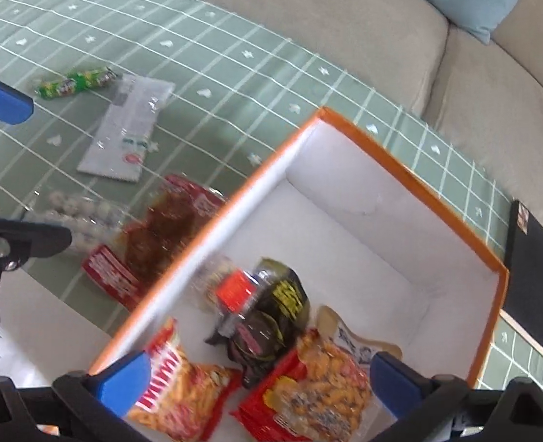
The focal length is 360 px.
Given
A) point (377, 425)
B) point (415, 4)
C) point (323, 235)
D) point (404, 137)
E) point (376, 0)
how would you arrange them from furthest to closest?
point (415, 4) → point (376, 0) → point (404, 137) → point (323, 235) → point (377, 425)

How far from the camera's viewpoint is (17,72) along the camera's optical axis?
34.7 cm

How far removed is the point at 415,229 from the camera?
0.304m

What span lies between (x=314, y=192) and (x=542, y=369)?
0.417 metres

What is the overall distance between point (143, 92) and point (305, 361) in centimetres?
31.8

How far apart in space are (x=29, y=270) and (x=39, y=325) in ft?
0.167

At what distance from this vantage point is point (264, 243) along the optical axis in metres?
0.336

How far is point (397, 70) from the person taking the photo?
54.5 centimetres

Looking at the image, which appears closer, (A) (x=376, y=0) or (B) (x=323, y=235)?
(B) (x=323, y=235)

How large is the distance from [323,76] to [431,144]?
17.8 cm

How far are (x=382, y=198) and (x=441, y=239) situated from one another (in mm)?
64

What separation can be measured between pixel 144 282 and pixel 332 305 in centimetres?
17.1

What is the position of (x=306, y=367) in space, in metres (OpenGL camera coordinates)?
(0.027, -0.111, -0.259)

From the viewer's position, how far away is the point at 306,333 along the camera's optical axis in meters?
0.292

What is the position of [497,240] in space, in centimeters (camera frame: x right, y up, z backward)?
(32.2, -1.8, -44.1)

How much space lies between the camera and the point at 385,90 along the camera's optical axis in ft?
1.697

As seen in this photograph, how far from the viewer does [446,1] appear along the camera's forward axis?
2.250 feet

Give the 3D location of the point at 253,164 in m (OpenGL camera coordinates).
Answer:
(-0.018, 0.058, -0.372)

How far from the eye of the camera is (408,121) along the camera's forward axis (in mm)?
479

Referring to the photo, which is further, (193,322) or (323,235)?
(323,235)

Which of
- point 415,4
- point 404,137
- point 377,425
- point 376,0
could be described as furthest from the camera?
point 415,4

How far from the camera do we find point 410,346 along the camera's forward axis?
33.2cm

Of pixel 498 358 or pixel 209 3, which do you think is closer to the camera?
pixel 498 358
